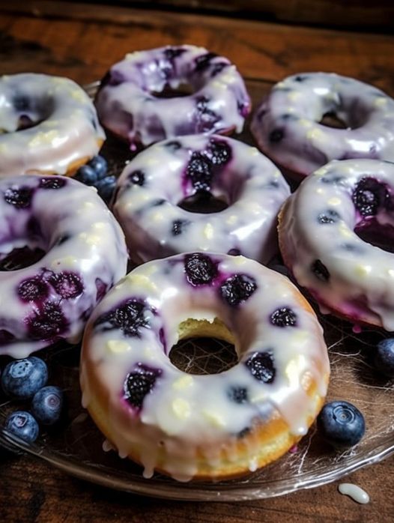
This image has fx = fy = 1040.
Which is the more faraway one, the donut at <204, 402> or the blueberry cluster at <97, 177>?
The blueberry cluster, it's more distant.
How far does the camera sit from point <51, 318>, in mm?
It's 411 mm away.
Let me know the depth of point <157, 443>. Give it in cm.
That's 36.8 cm.
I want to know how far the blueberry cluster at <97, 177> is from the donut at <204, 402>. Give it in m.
About 0.176 m.
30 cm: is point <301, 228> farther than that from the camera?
yes
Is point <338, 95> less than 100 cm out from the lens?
yes
